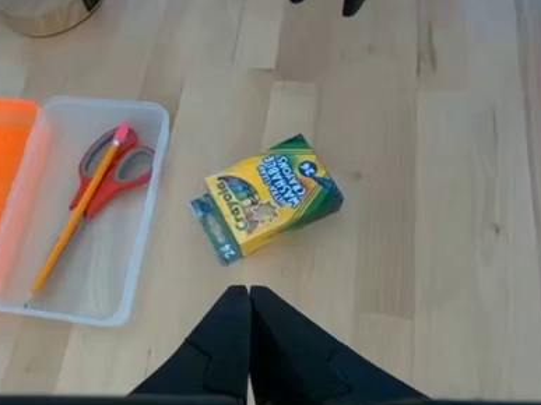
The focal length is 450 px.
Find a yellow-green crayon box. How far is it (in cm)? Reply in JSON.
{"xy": [273, 193], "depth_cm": 38.8}
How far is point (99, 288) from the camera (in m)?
0.405
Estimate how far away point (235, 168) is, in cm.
40.4
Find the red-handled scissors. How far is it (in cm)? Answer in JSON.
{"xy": [123, 178], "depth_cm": 44.0}
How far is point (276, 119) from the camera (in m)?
0.451
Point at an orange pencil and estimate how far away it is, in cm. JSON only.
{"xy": [120, 137], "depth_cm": 45.0}
